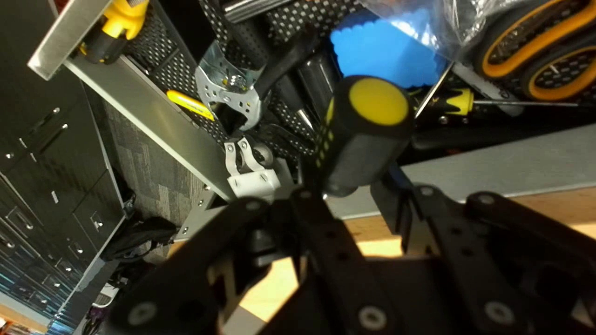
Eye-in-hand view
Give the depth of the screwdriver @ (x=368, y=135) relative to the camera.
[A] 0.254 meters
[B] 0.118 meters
[B]

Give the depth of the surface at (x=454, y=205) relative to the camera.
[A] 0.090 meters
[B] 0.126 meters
[B]

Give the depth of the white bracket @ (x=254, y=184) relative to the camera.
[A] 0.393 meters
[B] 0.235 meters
[A]

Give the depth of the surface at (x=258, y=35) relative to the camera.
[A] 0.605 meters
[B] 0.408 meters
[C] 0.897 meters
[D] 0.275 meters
[D]

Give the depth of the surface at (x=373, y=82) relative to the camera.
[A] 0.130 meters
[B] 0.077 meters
[A]

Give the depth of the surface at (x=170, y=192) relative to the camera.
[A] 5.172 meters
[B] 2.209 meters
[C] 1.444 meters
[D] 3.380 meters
[B]

